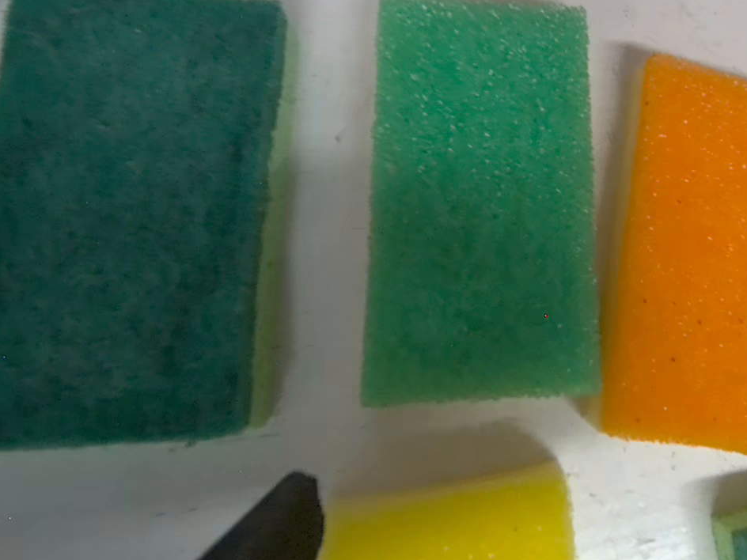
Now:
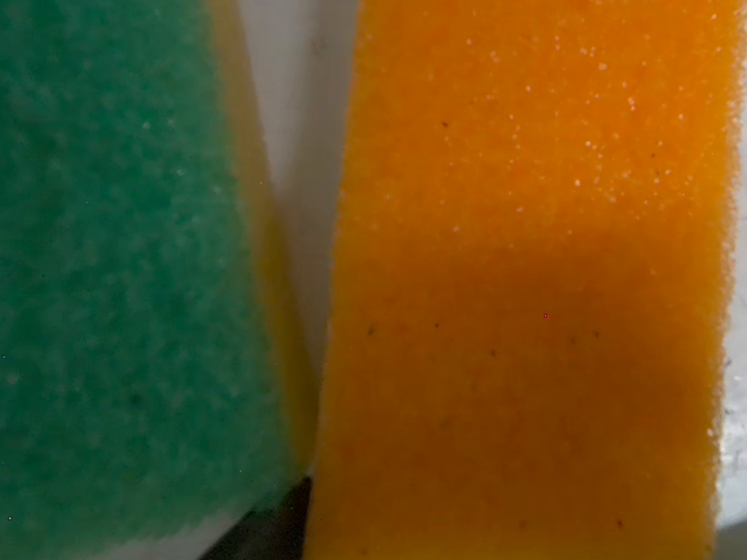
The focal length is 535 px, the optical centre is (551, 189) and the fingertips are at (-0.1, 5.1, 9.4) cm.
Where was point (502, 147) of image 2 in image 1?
[705, 215]
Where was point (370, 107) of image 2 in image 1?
[644, 190]
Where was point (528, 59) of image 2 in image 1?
[719, 173]
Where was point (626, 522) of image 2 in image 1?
out of view
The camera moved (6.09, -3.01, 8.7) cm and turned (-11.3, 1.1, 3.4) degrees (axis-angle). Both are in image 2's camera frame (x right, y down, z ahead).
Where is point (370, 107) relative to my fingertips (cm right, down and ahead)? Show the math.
Same point in image 1: (644, 190)
Lens distortion: small
With the camera's turn undone = (644, 190) rotated by (11.3, -1.1, -3.4) degrees = (632, 78)
Parallax in x = 632 - 370 = 262 px
Pixels from centre = 632 - 551 = 81 px
Depth = (focal length · move right - pixels from centre · move ahead) / parallax = (535 · 6.09 - 81 · 8.7) / 262 = (3258.15 - 704.7) / 262 = 2553.45 / 262 = 9.7 cm
Right of the camera = (x - centre x) · depth / focal length = (370 - 551) · 9.7 / 535 = -3.3 cm
Down from the camera = (y - centre y) · depth / focal length = (107 - 189) · 9.7 / 535 = -1.5 cm
From the fingertips = (right, down, depth) - fingertips = (-3.3, -1.5, 9.7) - (-0.1, 5.1, 9.4) = (-3.2, -6.6, 0.3) cm
If I closed now, would that point be between the fingertips? no
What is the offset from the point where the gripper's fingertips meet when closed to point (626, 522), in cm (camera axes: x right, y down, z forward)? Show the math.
Same point in image 1: out of view, so can't triangulate
Depth by eye ≈ 9.5 cm
Right of the camera ≈ 1.3 cm
Down from the camera ≈ 5.6 cm
From the fingertips = (right, down, depth) - fingertips = (1.3, 5.6, 9.5) - (-0.1, 5.1, 9.4) = (1.4, 0.5, 0.1) cm
If I closed now, would that point be between the fingertips? yes
